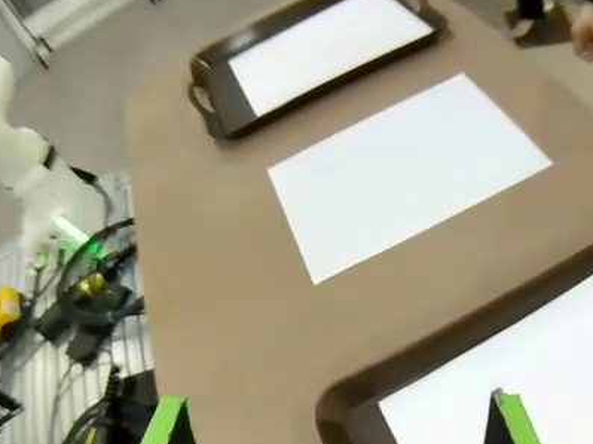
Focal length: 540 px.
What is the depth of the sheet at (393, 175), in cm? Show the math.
True size ≈ 29.5 cm
Edges: (290, 226), (511, 118)
Apparent size = √((511 - 290)² + (226 - 118)²) = 246 px
Distance from the camera = focal length · true size / apparent size = 540 · 29.5 / 246 = 64.8 cm
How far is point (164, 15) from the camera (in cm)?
386.6
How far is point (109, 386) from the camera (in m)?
0.718
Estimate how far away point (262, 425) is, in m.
0.485
